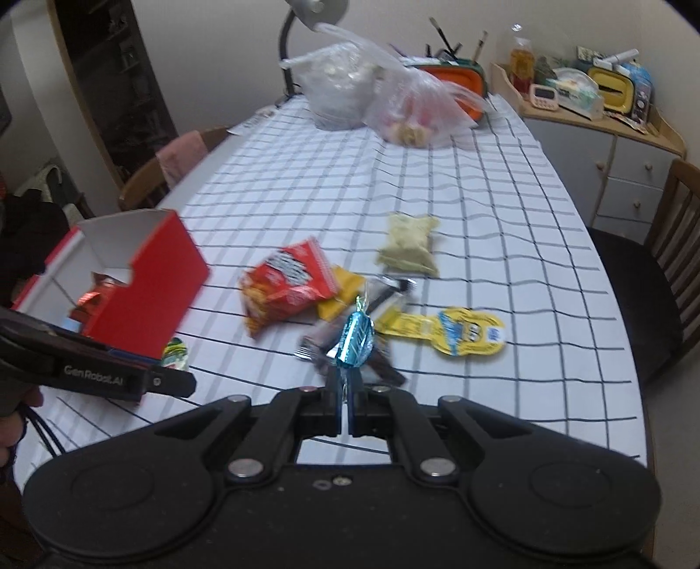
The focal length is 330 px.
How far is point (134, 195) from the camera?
737 mm

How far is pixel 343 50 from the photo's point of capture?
596mm

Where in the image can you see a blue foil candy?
(355, 339)

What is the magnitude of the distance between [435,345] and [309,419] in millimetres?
213

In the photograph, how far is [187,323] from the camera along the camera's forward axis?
1.192 feet

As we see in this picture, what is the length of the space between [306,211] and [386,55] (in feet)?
1.122

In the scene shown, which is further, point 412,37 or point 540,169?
point 412,37

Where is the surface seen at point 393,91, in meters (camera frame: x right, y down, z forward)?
(0.095, -0.394, 0.530)

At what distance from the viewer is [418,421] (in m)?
0.078

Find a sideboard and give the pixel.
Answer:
[612,145]

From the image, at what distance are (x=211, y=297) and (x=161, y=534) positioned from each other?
38.1cm

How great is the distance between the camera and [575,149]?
622 millimetres

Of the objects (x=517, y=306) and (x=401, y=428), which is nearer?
(x=401, y=428)

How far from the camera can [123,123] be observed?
8.240 ft

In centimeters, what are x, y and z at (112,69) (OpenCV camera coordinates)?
(-236.0, -231.6, 203.6)

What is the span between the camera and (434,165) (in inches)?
20.03

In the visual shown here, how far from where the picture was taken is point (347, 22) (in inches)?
29.73

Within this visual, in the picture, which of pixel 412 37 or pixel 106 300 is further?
pixel 412 37

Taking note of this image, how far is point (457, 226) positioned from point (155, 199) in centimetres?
84.7
